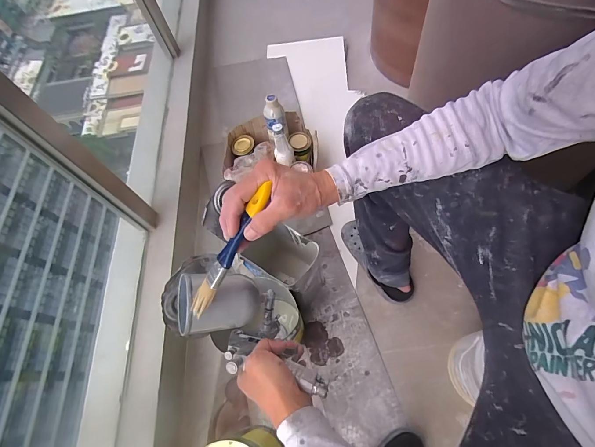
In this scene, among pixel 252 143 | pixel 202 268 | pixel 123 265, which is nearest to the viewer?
pixel 202 268

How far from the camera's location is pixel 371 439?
0.645 m

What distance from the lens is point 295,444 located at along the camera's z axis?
0.296 meters

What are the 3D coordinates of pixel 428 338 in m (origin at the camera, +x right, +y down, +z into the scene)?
(0.323, 0.282, 0.729)

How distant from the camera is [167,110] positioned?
102.6cm

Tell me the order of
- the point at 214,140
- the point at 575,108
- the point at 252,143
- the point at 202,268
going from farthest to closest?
1. the point at 214,140
2. the point at 252,143
3. the point at 202,268
4. the point at 575,108

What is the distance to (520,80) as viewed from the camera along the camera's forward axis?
323 millimetres

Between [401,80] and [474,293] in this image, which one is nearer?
[474,293]

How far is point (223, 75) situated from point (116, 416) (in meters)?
1.069

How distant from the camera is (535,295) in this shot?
1.169ft

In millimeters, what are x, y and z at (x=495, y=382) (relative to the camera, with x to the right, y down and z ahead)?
(255, 204, 376)

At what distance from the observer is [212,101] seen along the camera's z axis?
43.86 inches

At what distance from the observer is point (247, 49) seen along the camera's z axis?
1.480 m

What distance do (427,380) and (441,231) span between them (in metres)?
0.435

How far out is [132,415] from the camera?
0.642 metres

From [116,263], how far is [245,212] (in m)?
0.553

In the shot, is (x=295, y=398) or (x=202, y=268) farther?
(x=202, y=268)

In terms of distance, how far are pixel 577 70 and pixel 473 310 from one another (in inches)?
24.88

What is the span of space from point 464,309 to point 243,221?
0.667 metres

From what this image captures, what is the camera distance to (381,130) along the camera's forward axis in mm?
436

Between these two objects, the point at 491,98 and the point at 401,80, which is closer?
the point at 491,98

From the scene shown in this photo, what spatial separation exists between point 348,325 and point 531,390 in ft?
1.444

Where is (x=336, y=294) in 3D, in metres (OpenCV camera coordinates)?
(0.104, 0.188, 0.798)
